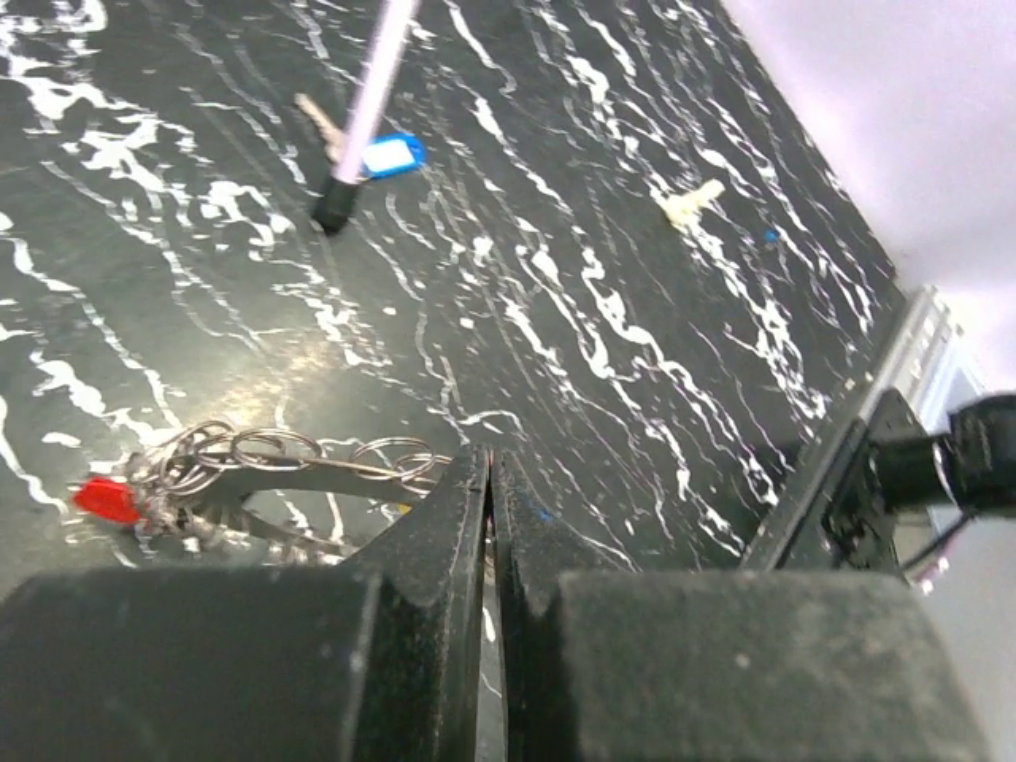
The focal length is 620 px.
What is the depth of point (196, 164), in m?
0.315
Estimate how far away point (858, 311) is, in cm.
61.8
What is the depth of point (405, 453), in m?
0.334
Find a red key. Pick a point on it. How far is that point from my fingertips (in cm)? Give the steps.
Where the fingertips would meet: at (488, 462), depth ≈ 14.9 cm
Red key: at (107, 499), depth ≈ 25.2 cm
Forward = object depth − fingertip depth = 25.2 − 14.9 = 10.3 cm
Right of the fingertips ≈ -15.7 cm
Down from the fingertips ≈ 2.8 cm
Distance = √(forward² + right² + down²) = √(10.3² + (-15.7)² + 2.8²) = 19.0 cm
